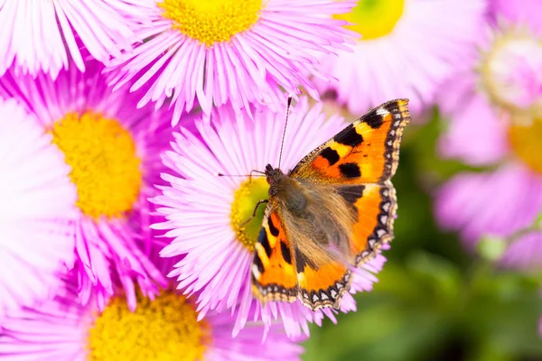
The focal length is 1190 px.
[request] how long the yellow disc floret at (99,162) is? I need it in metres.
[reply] 0.017 m
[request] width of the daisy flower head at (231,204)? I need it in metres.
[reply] 0.035 m
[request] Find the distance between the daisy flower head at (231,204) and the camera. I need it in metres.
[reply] 0.186 m
